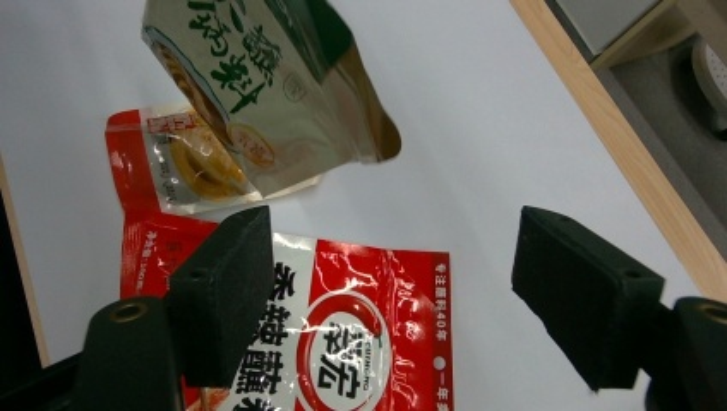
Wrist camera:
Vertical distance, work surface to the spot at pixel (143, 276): 0.8 inches
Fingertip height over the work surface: 6.5 inches
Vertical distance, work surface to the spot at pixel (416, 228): 0.0 inches
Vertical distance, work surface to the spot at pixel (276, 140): 4.2 inches
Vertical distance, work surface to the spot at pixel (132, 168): 0.7 inches
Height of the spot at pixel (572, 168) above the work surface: 0.0 inches
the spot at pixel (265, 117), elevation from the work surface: 4.6 inches
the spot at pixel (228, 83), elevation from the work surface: 4.8 inches
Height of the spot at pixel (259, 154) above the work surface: 3.7 inches
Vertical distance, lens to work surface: 10.5 inches
